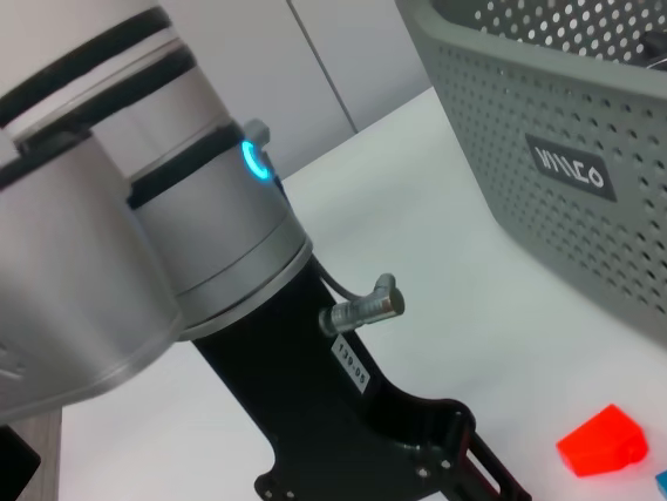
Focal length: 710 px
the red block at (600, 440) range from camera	29.6 cm
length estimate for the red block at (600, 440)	3.4 cm
